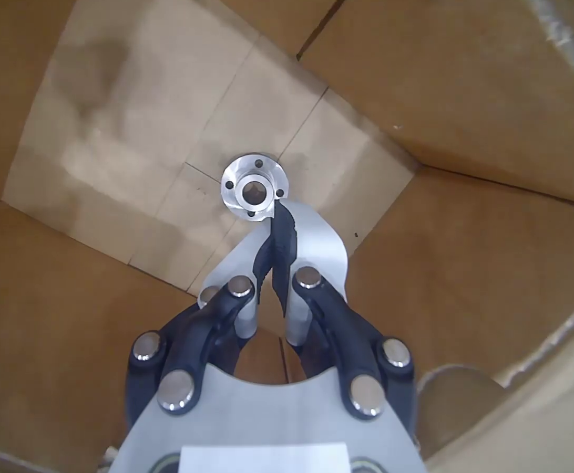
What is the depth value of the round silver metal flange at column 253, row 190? 7.8 inches.
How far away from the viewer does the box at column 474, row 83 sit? 3.8 inches.
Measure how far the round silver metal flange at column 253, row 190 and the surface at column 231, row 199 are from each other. 0.8 inches.
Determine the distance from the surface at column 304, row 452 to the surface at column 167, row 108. 8.1 inches.
